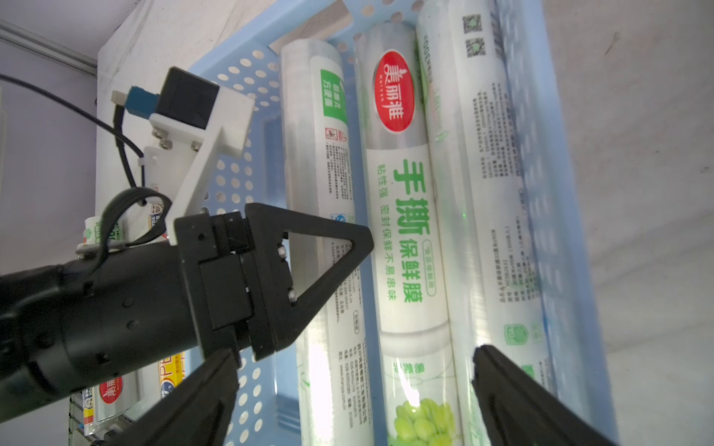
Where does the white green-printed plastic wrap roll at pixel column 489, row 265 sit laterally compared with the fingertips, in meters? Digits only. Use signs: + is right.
0.071

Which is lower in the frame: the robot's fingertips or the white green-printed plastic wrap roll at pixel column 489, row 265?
the robot's fingertips

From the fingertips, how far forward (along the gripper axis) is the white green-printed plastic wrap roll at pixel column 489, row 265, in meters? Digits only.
0.045

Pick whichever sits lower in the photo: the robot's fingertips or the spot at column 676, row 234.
the robot's fingertips

